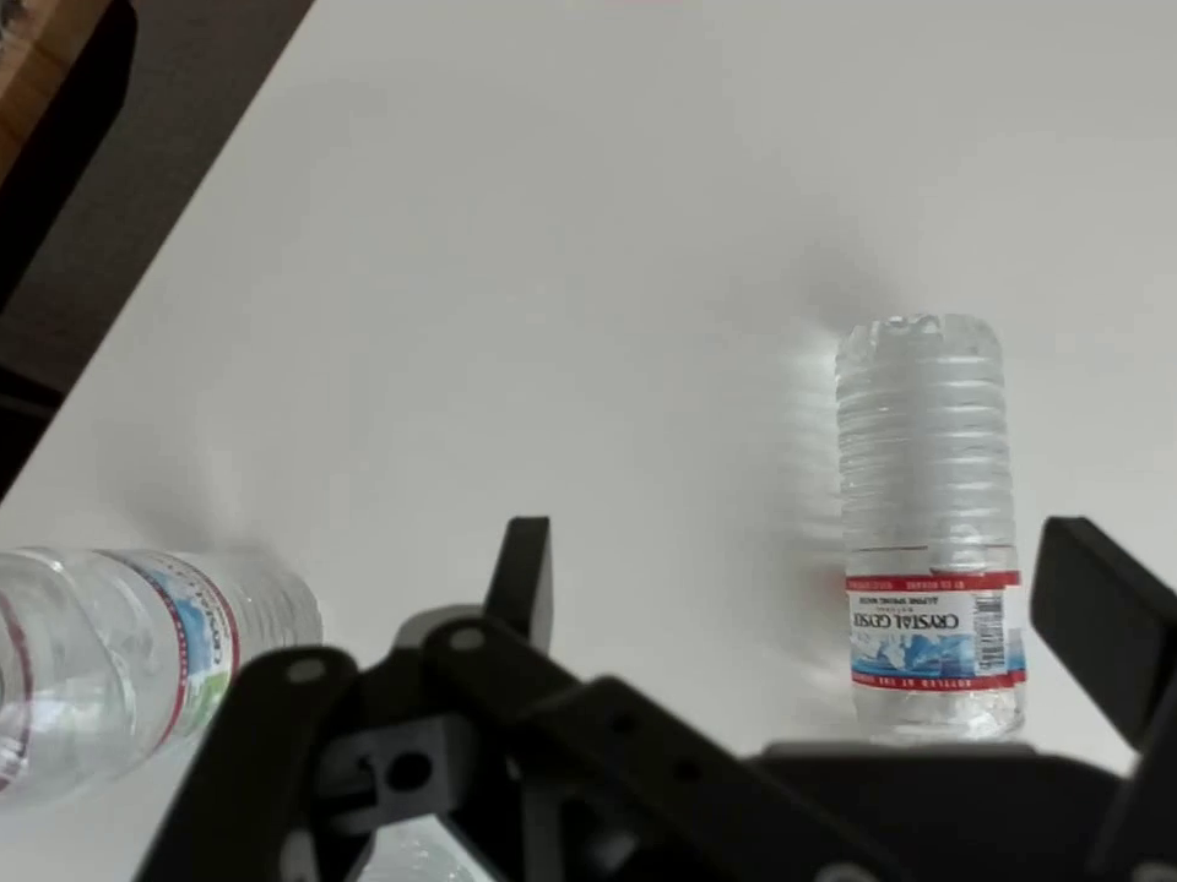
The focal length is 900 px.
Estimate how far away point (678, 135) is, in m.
0.41
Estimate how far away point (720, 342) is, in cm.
39.5
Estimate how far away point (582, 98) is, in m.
0.41
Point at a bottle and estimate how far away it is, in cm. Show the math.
Location: (49, 665)
Endpoints: (80, 550), (80, 789)
Size in the image = 789 - 550 = 239 px
Physical size ≈ 5.8 cm
Depth = focal length * physical size / size in the image = 900 * 5.8 / 239 = 21.8 cm
